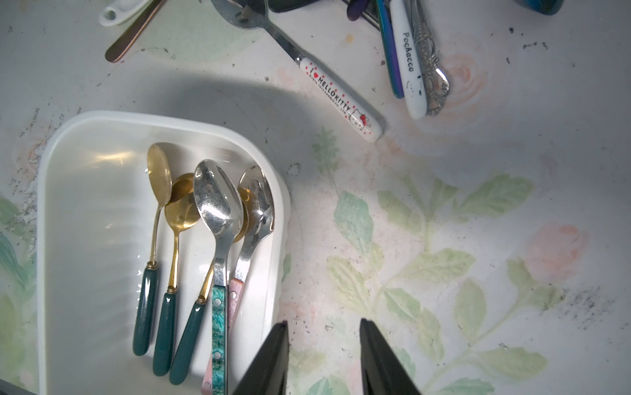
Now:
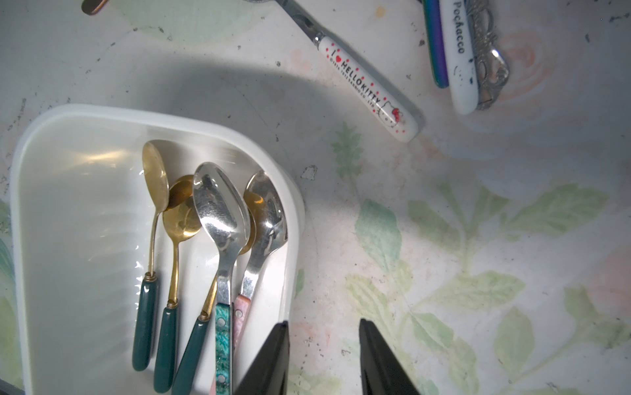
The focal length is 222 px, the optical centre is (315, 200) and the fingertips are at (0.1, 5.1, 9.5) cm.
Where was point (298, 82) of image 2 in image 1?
[283, 93]
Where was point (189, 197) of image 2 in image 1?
[189, 192]
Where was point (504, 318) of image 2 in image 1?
[461, 289]
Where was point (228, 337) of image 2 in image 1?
[224, 316]
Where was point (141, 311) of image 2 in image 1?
[142, 297]
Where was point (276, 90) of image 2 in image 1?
[265, 100]
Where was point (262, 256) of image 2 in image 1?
[254, 242]
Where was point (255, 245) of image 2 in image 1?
[248, 233]
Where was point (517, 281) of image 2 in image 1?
[469, 256]
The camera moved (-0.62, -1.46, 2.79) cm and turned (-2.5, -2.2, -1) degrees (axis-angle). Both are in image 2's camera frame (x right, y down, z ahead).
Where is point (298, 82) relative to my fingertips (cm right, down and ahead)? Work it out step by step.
Match in image 1: (283, 93)
Lens distortion: small
With the camera's turn undone = (283, 93) rotated by (2.5, 2.2, 1) degrees = (293, 81)
Disparity in x = 293 - 298 = -5 px, too small to triangulate
Estimated depth ≈ 15.7 cm
Right of the camera ≈ -1.2 cm
Down from the camera ≈ -7.8 cm
Offset = (right, down, depth) - fingertips = (-1.2, -7.8, 15.7) - (0.1, 5.1, 9.5) = (-1.3, -12.9, 6.2) cm
Between the fingers? no
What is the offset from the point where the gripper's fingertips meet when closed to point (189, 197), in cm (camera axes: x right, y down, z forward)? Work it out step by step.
Match in image 1: (189, 192)
Lens distortion: small, but non-square pixels can throw off triangulation
Estimated depth ≈ 16.2 cm
Right of the camera = (x - centre x) * depth / focal length = (189 - 315) * 16.2 / 222 = -9.2 cm
Down from the camera = (y - centre y) * depth / focal length = (197 - 200) * 16.2 / 222 = -0.2 cm
Offset = (right, down, depth) - fingertips = (-9.2, -0.2, 16.2) - (0.1, 5.1, 9.5) = (-9.3, -5.3, 6.7) cm
Between the fingers? no
